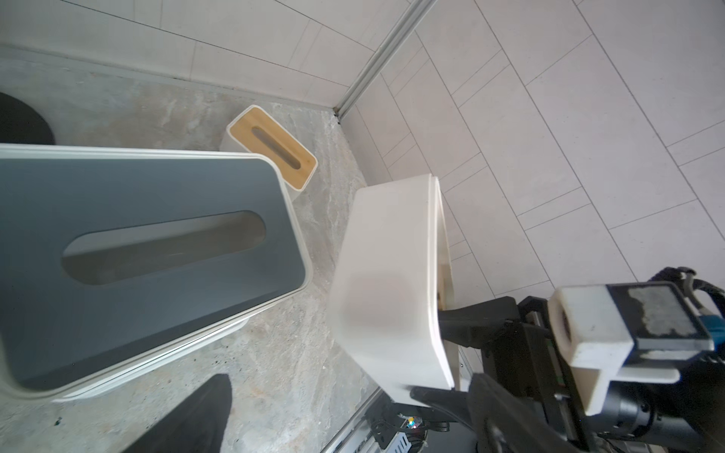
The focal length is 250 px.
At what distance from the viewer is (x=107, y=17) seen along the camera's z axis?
1.316 feet

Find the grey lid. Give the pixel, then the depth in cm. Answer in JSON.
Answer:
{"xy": [157, 195], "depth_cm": 17.0}

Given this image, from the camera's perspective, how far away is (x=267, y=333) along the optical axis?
1.440 feet

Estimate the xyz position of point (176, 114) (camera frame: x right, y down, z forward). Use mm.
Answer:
(-331, -218, 479)

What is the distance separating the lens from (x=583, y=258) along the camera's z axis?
55.3 cm

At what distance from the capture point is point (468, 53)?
1.989ft

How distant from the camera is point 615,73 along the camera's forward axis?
468 mm

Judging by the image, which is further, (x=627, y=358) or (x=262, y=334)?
(x=262, y=334)

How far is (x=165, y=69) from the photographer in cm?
50.5

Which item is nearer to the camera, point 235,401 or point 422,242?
point 422,242

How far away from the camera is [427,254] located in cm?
14.9

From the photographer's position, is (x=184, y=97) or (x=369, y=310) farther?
(x=184, y=97)

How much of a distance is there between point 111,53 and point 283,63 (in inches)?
12.71

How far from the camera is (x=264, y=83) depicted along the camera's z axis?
646 mm

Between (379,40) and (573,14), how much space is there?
1.364ft

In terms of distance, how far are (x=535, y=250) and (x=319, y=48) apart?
2.304 feet

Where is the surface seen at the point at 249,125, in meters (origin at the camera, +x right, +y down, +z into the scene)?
(-0.207, -0.211, 0.508)

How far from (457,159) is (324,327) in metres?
0.526
